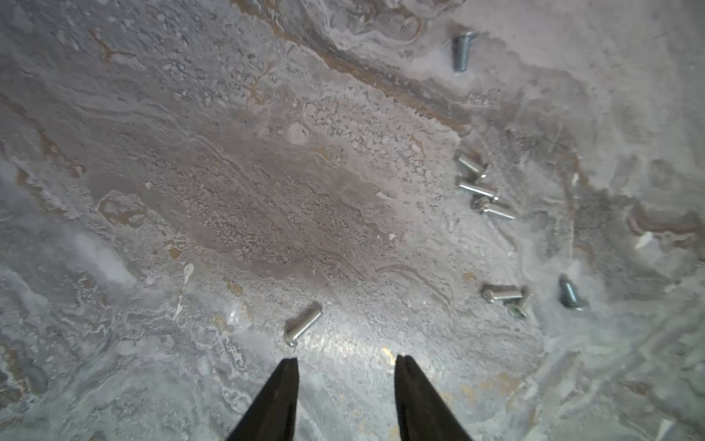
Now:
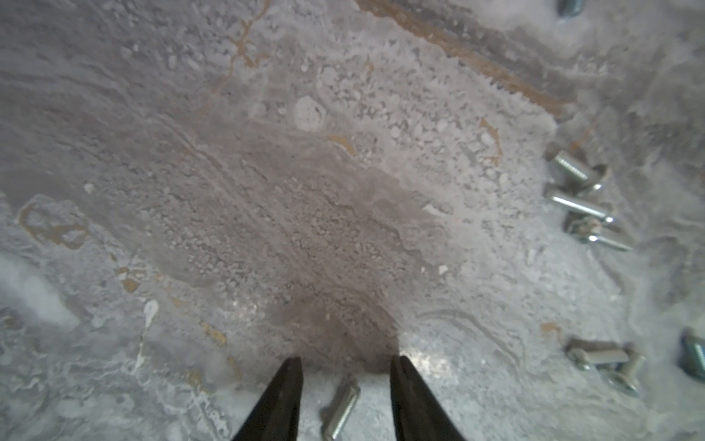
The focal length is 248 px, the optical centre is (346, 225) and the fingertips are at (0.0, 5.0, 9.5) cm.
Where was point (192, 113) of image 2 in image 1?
[220, 134]
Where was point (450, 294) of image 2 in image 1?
[398, 253]
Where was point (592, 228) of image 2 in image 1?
[484, 204]
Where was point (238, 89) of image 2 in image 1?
[251, 118]
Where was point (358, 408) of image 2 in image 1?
[338, 340]
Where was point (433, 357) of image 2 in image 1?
[388, 299]
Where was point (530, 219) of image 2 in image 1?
[448, 200]
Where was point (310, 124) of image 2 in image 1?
[299, 140]
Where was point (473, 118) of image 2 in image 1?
[405, 134]
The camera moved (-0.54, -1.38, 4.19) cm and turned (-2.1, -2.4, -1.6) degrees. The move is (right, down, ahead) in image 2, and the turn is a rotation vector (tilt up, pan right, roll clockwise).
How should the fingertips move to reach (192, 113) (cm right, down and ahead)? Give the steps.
In image 1: (220, 134)
Lens distortion: small
Corrected for the turn = (220, 134) rotated by (2.1, 2.4, 1.6) degrees = (234, 122)
Disparity in x = 234 - 192 = 42 px
Pixels from centre = 234 - 346 = -112 px
Depth = (focal length × move right - pixels from centre × move ahead) / disparity = (248 × (-0.54) - (-112) × 4.19) / 42 = (-133.92 - (-469.28)) / 42 = 335.36 / 42 = 8.0 cm
Right of the camera ≈ -5.0 cm
Down from the camera ≈ -3.4 cm
Offset = (right, down, depth) - fingertips = (-5.0, -3.4, 8.0) - (0.0, 5.0, 9.5) = (-5.0, -8.4, -1.5) cm
Between the fingers? no
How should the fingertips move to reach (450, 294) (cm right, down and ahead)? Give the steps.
In image 1: (398, 253)
Lens distortion: small
Corrected for the turn = (398, 253) rotated by (2.1, 2.4, 1.6) degrees = (408, 246)
Disparity in y = 246 - 294 = -48 px
Pixels from centre = 246 - 225 = 21 px
Depth = (focal length × move down - pixels from centre × move ahead) / disparity = (248 × (-1.38) - 21 × 4.19) / (-48) = (-342.24 - 87.99) / (-48) = -430.23 / (-48) = 9.0 cm
Right of the camera ≈ 3.8 cm
Down from the camera ≈ 2.3 cm
Offset = (right, down, depth) - fingertips = (3.8, 2.3, 9.0) - (0.0, 5.0, 9.5) = (3.8, -2.7, -0.5) cm
Between the fingers? no
